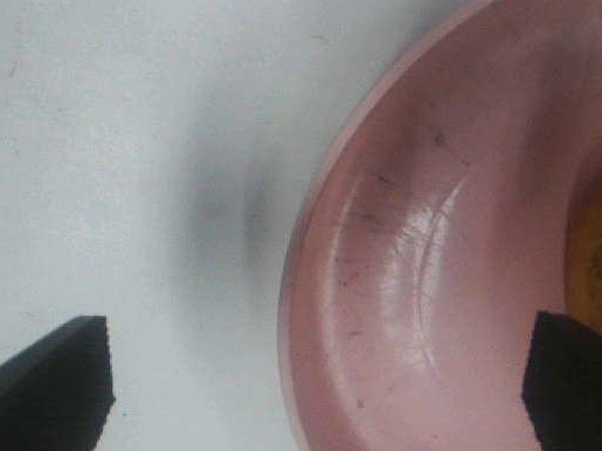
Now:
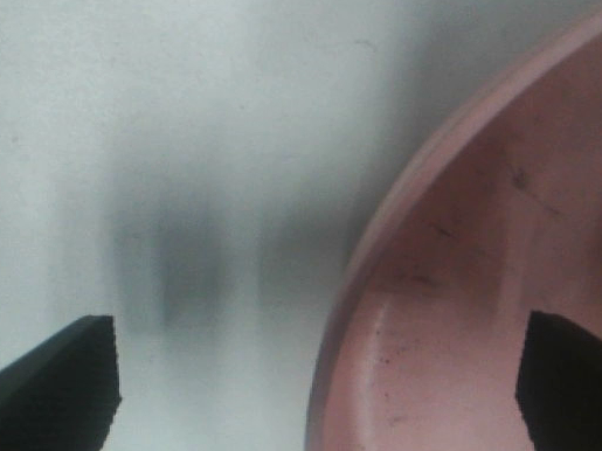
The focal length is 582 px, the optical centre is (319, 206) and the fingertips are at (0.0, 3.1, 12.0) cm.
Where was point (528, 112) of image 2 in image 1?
[440, 85]
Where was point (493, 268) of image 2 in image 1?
[424, 208]
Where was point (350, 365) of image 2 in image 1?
[314, 285]
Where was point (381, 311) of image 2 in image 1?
[337, 242]
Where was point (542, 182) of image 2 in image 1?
[457, 141]
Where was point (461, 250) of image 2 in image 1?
[397, 194]
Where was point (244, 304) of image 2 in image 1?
[235, 239]
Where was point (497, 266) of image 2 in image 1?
[427, 207]
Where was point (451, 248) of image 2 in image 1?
[390, 192]
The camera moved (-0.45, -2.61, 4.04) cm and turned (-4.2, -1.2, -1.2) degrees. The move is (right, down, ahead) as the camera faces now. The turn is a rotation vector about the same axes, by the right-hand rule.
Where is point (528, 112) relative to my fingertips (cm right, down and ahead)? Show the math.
Match in image 1: (440, 85)
Lens distortion: small
With the camera's turn undone = (440, 85) rotated by (4.2, 1.2, 1.2) degrees = (458, 42)
Disparity in x = 458 − 528 = -70 px
Pixels from centre = 458 − 319 = 139 px
Depth = (focal length × move right − pixels from centre × move ahead) / disparity = (582 × (-0.45) − 139 × 4.04) / (-70) = (-261.9 − 561.56) / (-70) = -823.46 / (-70) = 11.8 cm
Right of the camera = (x − centre x) × depth / focal length = (528 − 319) × 11.8 / 582 = 4.2 cm
Down from the camera = (y − centre y) × depth / focal length = (112 − 206) × 11.8 / 582 = -1.9 cm
From the fingertips = (right, down, depth) − fingertips = (4.2, -1.9, 11.8) − (0.0, 3.1, 12.0) = (4.2, -5.0, -0.2) cm
Between the fingers? no
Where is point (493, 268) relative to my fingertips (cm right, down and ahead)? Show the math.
Match in image 1: (424, 208)
Lens distortion: small
With the camera's turn undone = (424, 208) rotated by (4.2, 1.2, 1.2) degrees = (437, 168)
Disparity in y = 168 − 268 = -100 px
Pixels from centre = 168 − 206 = -38 px
Depth = (focal length × move down − pixels from centre × move ahead) / disparity = (582 × (-2.61) − (-38) × 4.04) / (-100) = (-1519.02 − (-153.52)) / (-100) = -1365.5 / (-100) = 13.7 cm
Right of the camera = (x − centre x) × depth / focal length = (493 − 319) × 13.7 / 582 = 4.1 cm
Down from the camera = (y − centre y) × depth / focal length = (268 − 206) × 13.7 / 582 = 1.5 cm
From the fingertips = (right, down, depth) − fingertips = (4.1, 1.5, 13.7) − (0.0, 3.1, 12.0) = (4.1, -1.6, 1.7) cm
Between the fingers? no
